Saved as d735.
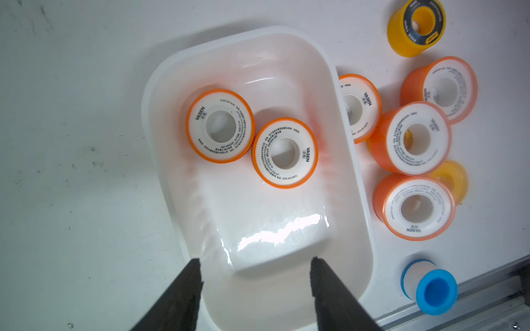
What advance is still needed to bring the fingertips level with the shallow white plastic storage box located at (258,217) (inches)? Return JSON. {"result_in": 4.2}
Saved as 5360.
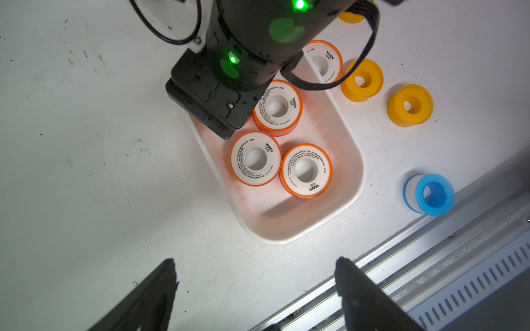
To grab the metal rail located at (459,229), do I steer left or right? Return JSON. {"result": "right"}
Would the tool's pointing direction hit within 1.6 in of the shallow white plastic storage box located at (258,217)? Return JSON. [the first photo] {"result": false}
